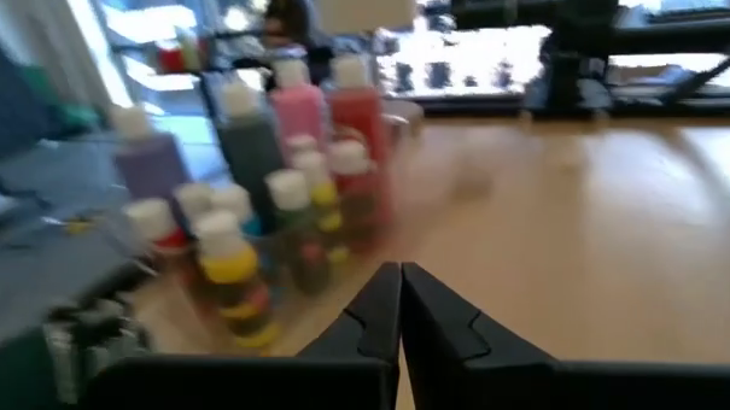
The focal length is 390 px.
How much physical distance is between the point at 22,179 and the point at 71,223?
58.65 inches

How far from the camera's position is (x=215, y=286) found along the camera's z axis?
259 mm

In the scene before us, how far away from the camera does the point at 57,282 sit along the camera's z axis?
1898 millimetres

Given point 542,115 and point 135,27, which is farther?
point 135,27

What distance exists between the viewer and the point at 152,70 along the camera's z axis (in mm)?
2522

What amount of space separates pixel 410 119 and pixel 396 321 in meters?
0.594

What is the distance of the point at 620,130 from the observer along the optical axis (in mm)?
565

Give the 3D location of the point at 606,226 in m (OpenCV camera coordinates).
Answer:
(0.226, 0.020, 0.366)

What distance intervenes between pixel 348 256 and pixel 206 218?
14.7 cm

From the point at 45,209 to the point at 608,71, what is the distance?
3.408 m

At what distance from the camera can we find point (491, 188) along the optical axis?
459 mm

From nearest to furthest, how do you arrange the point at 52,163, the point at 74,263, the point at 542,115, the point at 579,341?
1. the point at 579,341
2. the point at 542,115
3. the point at 74,263
4. the point at 52,163

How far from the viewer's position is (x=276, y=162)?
334 millimetres

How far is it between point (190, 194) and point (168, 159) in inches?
1.31

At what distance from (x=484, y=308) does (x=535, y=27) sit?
94.0 centimetres

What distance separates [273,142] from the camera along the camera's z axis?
1.075ft

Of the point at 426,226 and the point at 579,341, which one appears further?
the point at 426,226

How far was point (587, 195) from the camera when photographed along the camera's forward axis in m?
0.418

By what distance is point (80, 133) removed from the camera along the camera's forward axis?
4359 mm

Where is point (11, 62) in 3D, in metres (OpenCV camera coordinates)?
(-3.553, -1.435, 3.872)

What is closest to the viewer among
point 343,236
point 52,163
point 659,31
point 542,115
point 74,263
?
point 343,236

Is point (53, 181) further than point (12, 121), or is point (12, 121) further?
point (12, 121)

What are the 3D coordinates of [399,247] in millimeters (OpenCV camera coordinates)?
(34, 42, 377)
